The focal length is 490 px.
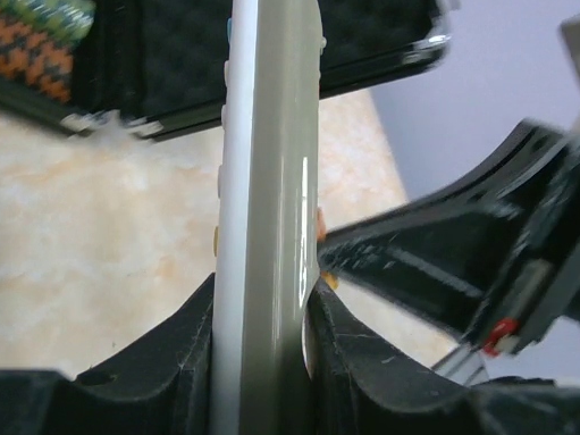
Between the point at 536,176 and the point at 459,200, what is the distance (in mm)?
32

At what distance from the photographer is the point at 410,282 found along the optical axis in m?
0.23

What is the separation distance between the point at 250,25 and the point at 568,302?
0.574ft

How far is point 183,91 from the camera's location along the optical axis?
326 millimetres

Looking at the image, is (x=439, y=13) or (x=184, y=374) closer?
(x=184, y=374)

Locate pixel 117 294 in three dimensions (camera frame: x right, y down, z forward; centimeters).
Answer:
(-11.2, 5.0, 31.2)

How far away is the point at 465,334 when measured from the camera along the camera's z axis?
0.747 feet

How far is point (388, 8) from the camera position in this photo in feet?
1.00

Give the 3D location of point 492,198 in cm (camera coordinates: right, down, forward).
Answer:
(8.5, -0.8, 21.2)

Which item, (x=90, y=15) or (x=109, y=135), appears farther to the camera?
(x=109, y=135)

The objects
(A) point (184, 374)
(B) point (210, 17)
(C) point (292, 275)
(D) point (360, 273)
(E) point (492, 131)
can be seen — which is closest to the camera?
(A) point (184, 374)

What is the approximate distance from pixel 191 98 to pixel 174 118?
2.4 centimetres

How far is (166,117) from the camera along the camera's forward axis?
30.5 centimetres

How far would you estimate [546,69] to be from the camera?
0.77 meters

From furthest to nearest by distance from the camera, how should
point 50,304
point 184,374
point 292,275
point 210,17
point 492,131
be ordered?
point 492,131 > point 210,17 > point 50,304 > point 292,275 > point 184,374

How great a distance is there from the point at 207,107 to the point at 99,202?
0.325 ft

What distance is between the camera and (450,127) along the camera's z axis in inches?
33.60

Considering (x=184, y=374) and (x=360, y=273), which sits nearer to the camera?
(x=184, y=374)

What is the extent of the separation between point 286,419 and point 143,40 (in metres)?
0.33

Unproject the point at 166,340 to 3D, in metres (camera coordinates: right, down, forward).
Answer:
(-0.024, 0.023, 0.092)

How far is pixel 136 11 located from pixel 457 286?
295mm

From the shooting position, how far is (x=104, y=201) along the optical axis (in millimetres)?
328

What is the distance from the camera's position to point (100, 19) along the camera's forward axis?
32.5 cm
